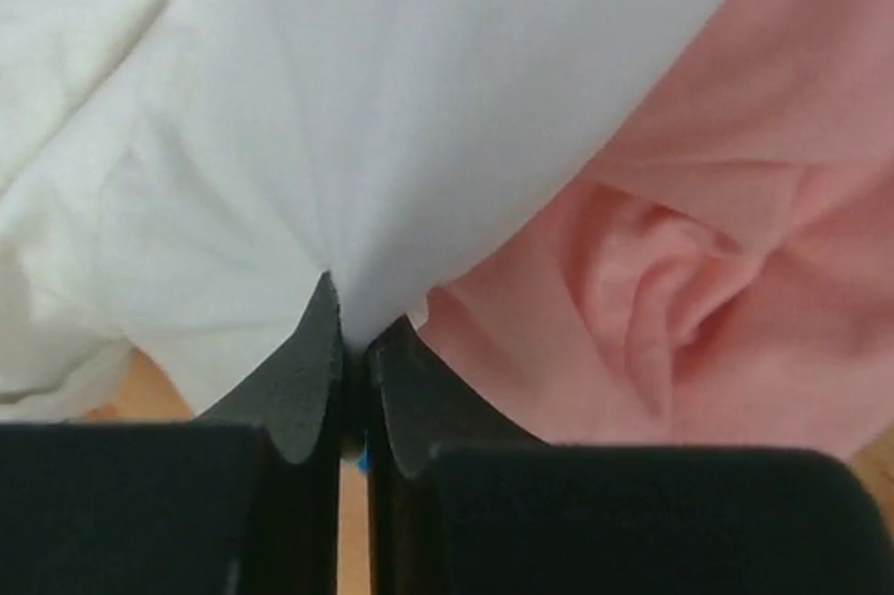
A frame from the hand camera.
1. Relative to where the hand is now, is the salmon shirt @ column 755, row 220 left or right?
right
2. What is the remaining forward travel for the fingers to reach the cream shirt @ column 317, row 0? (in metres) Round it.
0.06
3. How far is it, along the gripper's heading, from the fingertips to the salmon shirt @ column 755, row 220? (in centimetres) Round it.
2
